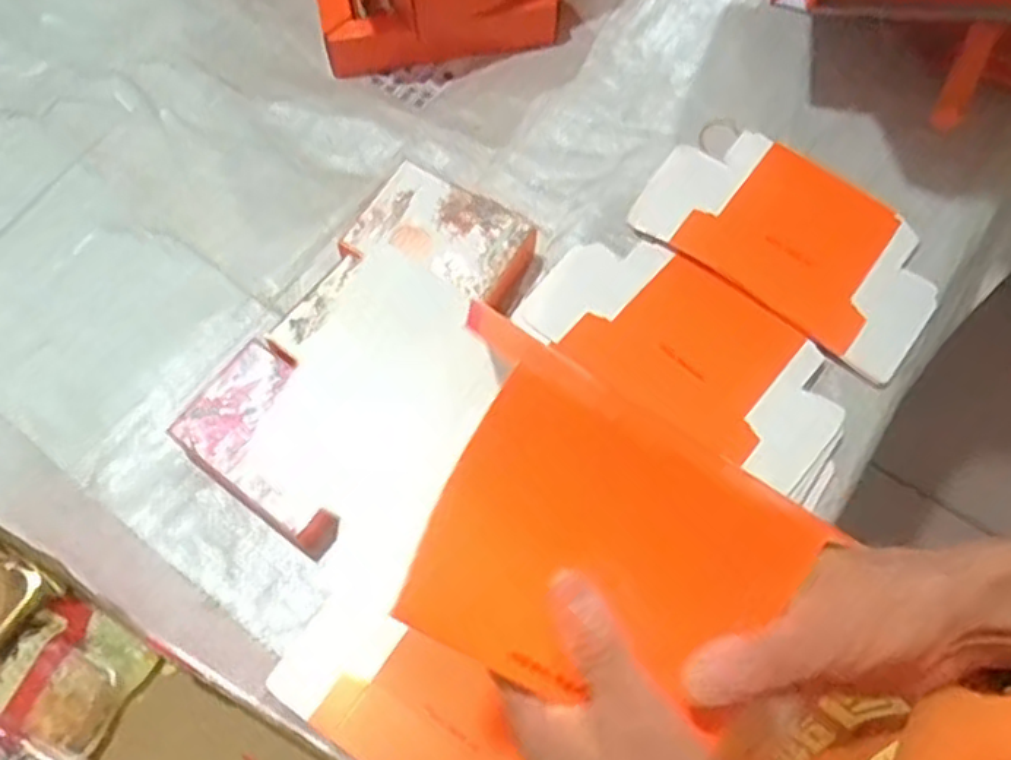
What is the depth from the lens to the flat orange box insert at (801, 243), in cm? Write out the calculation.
Edges: (667, 158), (925, 323)
Actual size across the view ≈ 26.2 cm
Size in the image = √((925 - 667)² + (323 - 158)²) = 306 px
Focal length ≈ 870 px
Distance from the camera = focal length · actual size / size in the image = 870 · 26.2 / 306 = 74.5 cm
